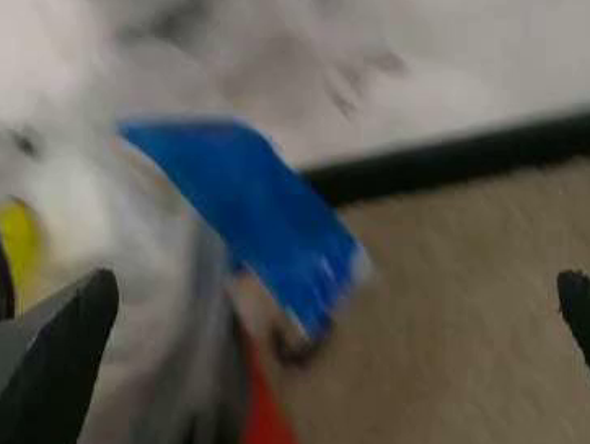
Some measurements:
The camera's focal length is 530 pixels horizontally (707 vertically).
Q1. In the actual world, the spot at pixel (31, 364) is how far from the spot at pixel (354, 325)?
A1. Around 46.8 cm

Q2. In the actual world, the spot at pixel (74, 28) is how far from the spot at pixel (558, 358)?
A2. Around 44.7 cm

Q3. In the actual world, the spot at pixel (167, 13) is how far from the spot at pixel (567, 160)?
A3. Around 38.6 cm

